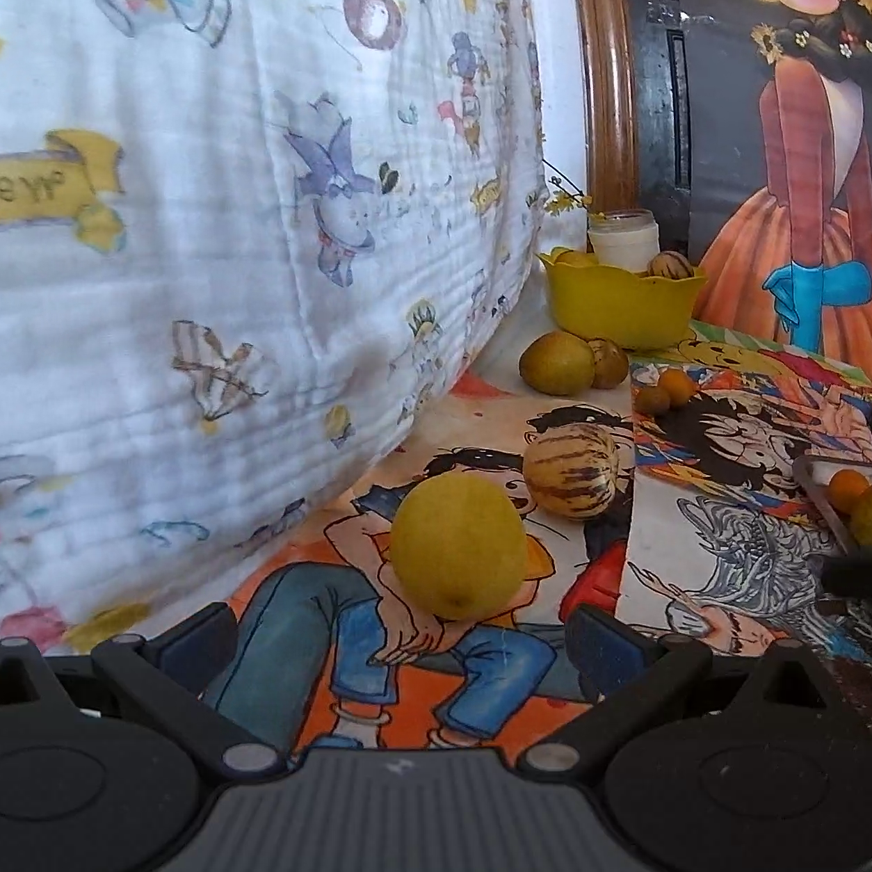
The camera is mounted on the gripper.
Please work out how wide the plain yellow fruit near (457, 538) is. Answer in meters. around 0.050 m
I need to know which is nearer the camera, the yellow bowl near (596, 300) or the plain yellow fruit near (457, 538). the plain yellow fruit
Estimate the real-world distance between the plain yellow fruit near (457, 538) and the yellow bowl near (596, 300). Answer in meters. around 0.416 m
